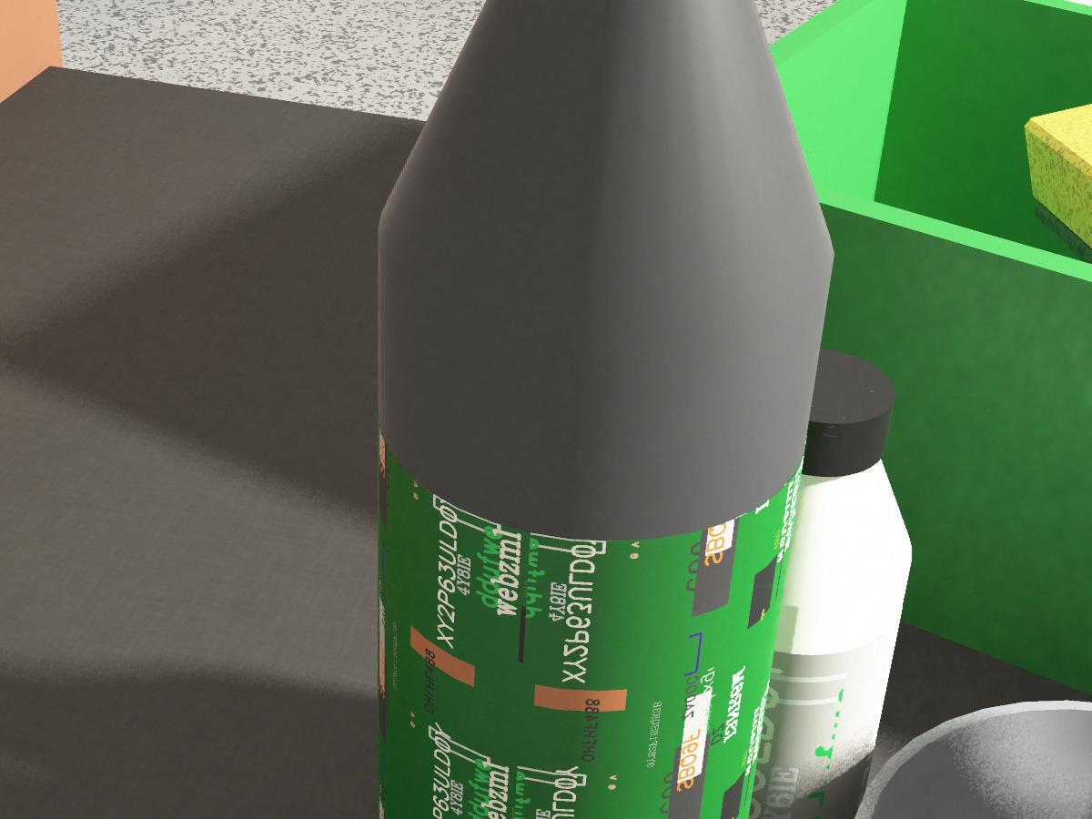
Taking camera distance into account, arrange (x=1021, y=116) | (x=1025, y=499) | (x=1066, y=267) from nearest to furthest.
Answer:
(x=1066, y=267)
(x=1025, y=499)
(x=1021, y=116)

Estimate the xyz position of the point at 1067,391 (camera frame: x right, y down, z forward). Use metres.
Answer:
(0.132, -0.004, 0.452)

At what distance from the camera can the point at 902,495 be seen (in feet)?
1.62

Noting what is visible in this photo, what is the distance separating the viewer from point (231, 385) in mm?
601

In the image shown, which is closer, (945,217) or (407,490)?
(407,490)

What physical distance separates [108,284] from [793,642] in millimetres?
364

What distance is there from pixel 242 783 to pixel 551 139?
0.779ft

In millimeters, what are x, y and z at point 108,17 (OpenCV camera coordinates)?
(-828, -742, 3379)

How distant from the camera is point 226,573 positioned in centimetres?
51.5

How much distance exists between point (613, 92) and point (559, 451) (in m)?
0.06

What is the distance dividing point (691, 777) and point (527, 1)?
0.14m

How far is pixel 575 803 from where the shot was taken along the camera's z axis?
31.7 cm

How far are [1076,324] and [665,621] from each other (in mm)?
192

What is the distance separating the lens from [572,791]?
315 mm

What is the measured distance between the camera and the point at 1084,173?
48.4cm

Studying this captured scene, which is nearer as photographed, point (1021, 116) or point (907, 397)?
point (907, 397)

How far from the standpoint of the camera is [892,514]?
1.247 ft

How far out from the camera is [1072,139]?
1.664ft

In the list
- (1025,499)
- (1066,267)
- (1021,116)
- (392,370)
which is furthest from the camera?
(1021,116)

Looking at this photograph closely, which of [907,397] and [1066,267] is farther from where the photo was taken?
[907,397]

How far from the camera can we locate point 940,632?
50.7 cm

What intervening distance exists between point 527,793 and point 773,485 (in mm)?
72

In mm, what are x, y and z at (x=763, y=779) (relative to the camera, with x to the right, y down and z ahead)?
(49, 83, 398)
